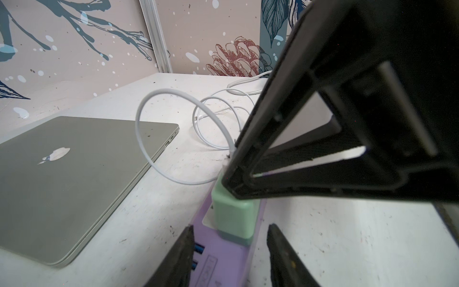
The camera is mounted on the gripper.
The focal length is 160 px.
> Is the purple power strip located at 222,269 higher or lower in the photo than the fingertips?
In the photo, the purple power strip located at 222,269 appears lower than the fingertips.
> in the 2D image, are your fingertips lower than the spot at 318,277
No.
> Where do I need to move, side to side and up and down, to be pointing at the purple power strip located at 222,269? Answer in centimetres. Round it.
The sideways and vertical offset from the gripper's axis to the purple power strip located at 222,269 is 0 centimetres to the left and 3 centimetres down.
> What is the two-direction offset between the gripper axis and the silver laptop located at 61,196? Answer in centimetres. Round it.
The sideways and vertical offset from the gripper's axis to the silver laptop located at 61,196 is 19 centimetres to the left and 5 centimetres down.
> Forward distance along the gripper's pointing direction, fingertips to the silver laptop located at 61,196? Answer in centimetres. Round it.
Only counting the approach direction, the silver laptop located at 61,196 is forward of the fingertip plane by 7 centimetres.
